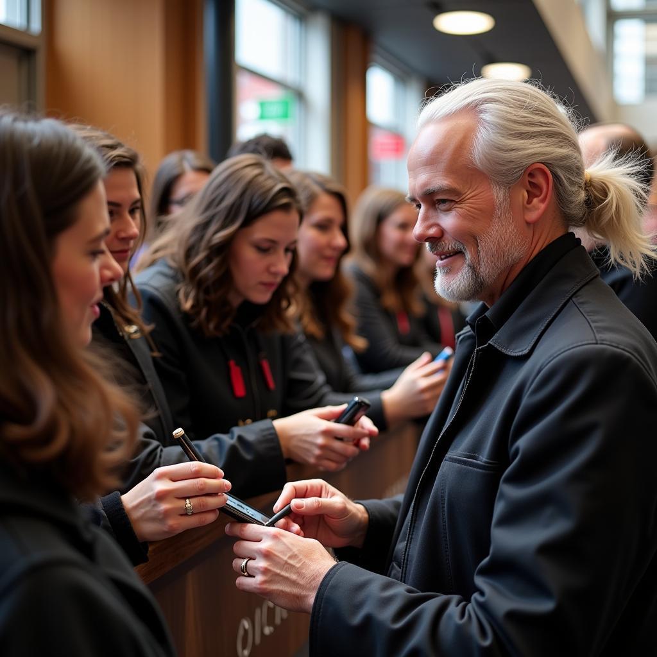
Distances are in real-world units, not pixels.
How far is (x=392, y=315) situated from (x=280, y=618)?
2.48m

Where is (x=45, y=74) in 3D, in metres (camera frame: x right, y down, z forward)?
(-1.67, -1.50, 4.71)

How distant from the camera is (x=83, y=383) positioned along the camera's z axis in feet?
3.16

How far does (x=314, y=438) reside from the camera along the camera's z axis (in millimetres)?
2129

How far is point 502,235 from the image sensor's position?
5.29 feet

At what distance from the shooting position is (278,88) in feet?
23.9

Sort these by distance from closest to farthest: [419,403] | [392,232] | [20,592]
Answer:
[20,592] < [419,403] < [392,232]

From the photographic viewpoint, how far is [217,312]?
236cm

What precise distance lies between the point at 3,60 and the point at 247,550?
144 inches

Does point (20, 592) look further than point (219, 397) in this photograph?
No

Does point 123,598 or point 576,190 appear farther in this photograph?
point 576,190

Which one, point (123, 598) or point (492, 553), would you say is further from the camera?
point (492, 553)

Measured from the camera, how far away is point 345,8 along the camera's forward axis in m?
7.18

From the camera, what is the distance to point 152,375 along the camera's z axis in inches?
80.4

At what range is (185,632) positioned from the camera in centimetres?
177

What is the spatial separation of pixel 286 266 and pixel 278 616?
104cm

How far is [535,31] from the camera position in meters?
7.37

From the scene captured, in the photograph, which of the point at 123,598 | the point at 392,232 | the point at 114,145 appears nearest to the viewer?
the point at 123,598

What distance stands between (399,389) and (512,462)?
4.85 feet

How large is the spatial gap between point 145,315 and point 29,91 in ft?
9.49

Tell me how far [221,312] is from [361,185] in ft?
20.4

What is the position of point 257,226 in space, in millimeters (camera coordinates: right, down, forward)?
(-217, -313, 2441)

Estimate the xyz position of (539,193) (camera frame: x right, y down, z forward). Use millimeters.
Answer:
(430, -276, 1632)
